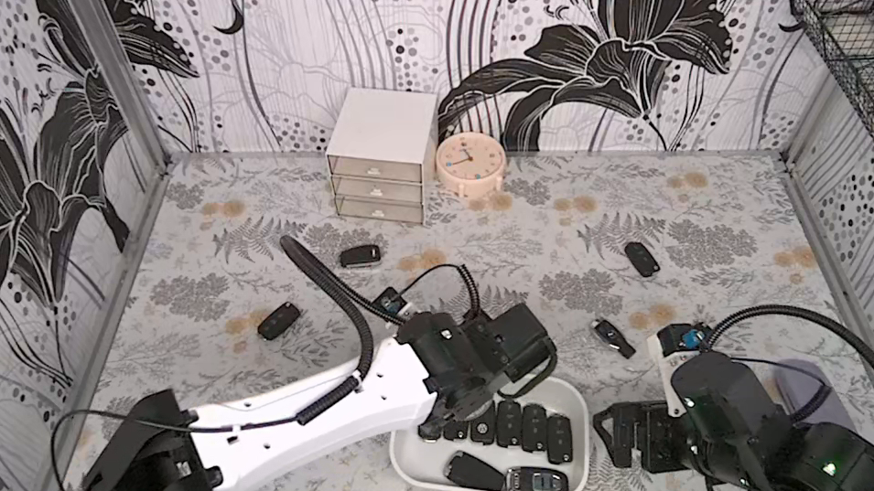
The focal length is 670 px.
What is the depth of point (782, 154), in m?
1.263
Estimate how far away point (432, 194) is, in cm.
117.9
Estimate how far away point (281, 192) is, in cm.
118.0
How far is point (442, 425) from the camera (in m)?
0.706
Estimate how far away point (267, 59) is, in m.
1.115
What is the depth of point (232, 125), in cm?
121.3
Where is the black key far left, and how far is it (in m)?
(469, 472), 0.860 m
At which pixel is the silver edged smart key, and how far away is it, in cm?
(531, 480), 84.5 cm
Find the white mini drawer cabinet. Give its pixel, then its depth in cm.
(380, 148), 105.0 cm
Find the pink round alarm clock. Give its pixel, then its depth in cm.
(467, 165), 118.6 cm
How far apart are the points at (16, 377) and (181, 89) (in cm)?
52.4
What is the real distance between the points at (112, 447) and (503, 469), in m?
0.529
